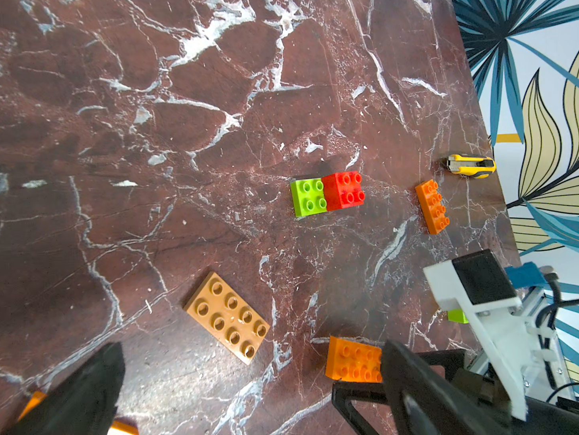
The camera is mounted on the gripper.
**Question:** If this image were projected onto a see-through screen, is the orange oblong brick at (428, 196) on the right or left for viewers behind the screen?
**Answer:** left

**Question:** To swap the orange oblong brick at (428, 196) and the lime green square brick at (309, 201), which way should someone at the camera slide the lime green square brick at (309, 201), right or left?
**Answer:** right

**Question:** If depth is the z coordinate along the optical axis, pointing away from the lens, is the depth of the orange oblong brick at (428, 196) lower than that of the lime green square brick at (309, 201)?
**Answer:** no

